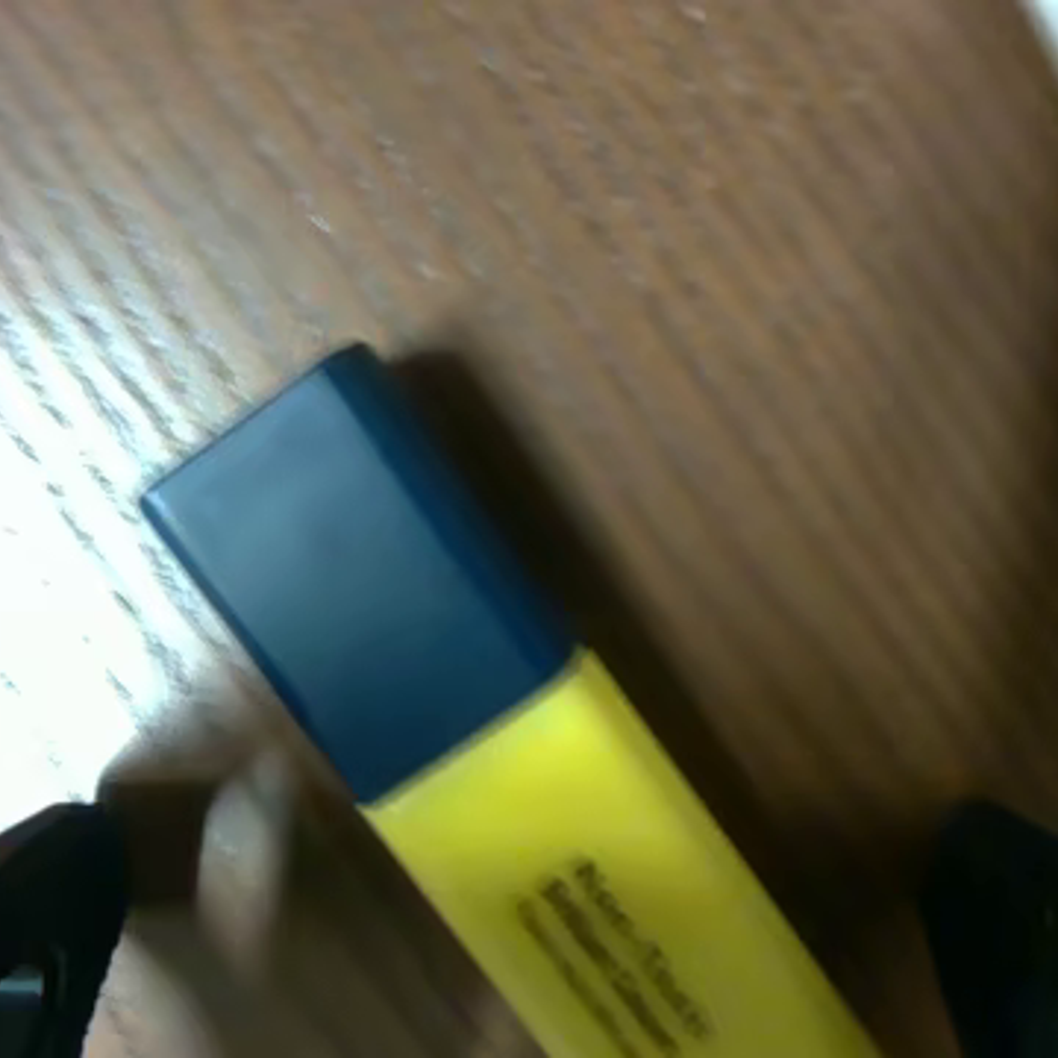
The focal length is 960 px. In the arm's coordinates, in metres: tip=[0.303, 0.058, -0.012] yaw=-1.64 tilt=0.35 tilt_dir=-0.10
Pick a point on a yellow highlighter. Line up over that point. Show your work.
Yellow highlighter: at (577, 853)
Where the gripper would land: (506, 874)
Offset right in the picture ~ 0.006 m
Offset up in the picture ~ 0.008 m
Picture right, in the arm's axes = (cos(yaw), sin(yaw)) = (cos(-1.64), sin(-1.64)) = (-0.069, -0.998)
Picture up, in the arm's axes = (-sin(yaw), cos(yaw)) = (0.998, -0.069)
Move = offset right * picture right + offset up * picture up = 0.006 * (-0.069, -0.998) + 0.008 * (0.998, -0.069) = (0.008, -0.007) m
New position = tip + move = (0.303, 0.058) + (0.008, -0.007) = (0.311, 0.051) m
Length of the move = sqrt(0.008**2 + (-0.007)**2) = 0.011 m
Already lined up (within 0.02 m)? 0.011 < 0.02, so yes
